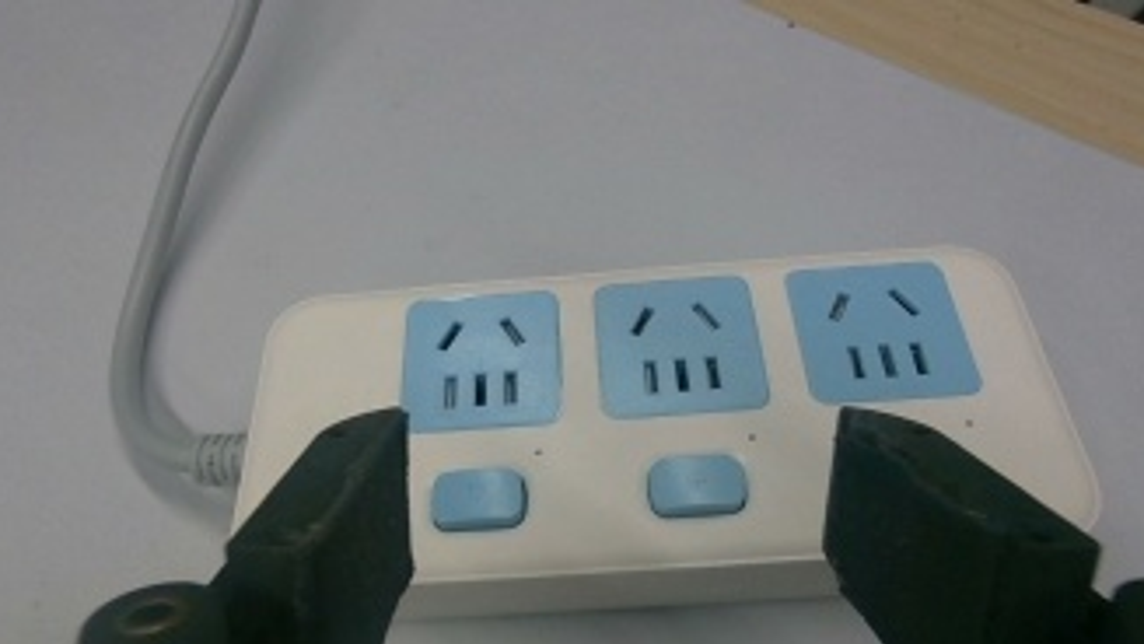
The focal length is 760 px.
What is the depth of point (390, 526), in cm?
8.8
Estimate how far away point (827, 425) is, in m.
0.149
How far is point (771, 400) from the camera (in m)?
0.152
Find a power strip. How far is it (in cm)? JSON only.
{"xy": [620, 397], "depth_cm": 15.6}
